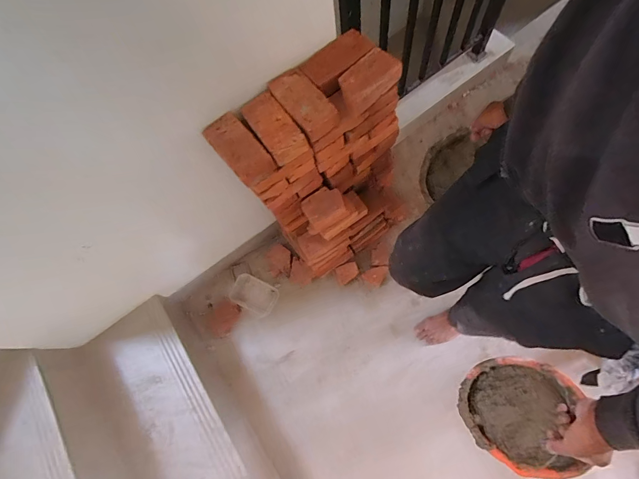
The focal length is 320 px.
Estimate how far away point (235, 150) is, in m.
0.66
